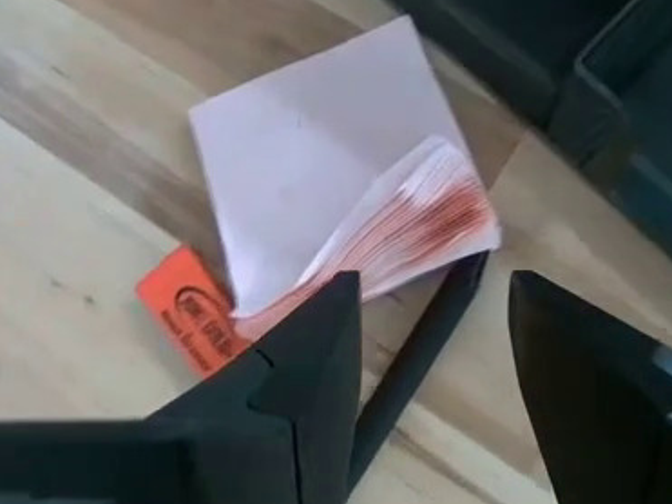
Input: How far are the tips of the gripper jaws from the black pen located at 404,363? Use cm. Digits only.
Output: 5.9
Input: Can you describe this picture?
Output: Black gripper fingers are over a wooden surface that holds a pad of pale paper with fanned edges, an orange block with dark printing, and a black stick-like object, with dark bins in the top right corner.
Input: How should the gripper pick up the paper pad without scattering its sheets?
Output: Grip it firmly across its full thickness so that the sheets stay together, then lift it slowly.
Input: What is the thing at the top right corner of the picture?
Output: Dark plastic bins or trays
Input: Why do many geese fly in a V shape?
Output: Each bird gets some lift from the air stirred up by the one ahead, which saves energy.
